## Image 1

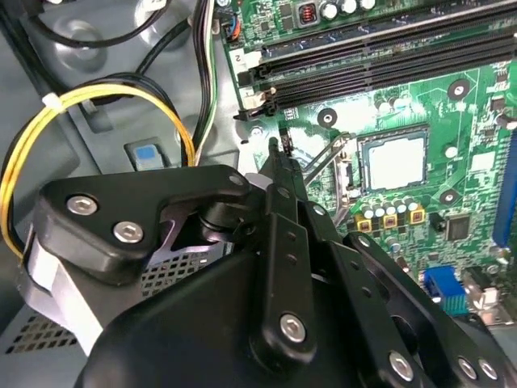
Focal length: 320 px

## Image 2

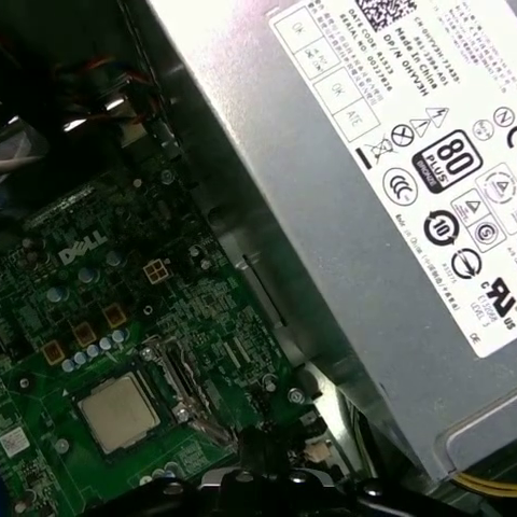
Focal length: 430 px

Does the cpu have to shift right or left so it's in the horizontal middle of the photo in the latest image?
Right
